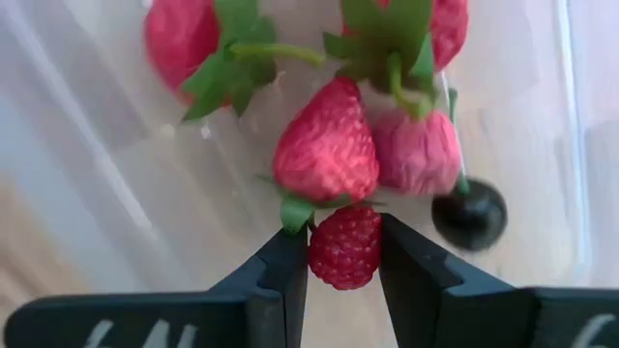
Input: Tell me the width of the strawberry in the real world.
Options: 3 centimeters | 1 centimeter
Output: 3 centimeters
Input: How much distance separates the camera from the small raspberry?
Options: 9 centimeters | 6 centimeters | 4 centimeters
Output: 9 centimeters
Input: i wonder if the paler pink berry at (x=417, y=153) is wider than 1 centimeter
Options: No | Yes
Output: Yes
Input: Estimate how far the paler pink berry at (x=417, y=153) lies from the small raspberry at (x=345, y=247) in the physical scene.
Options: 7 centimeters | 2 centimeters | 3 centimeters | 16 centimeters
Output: 3 centimeters
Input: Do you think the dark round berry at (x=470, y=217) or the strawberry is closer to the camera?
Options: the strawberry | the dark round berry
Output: the strawberry
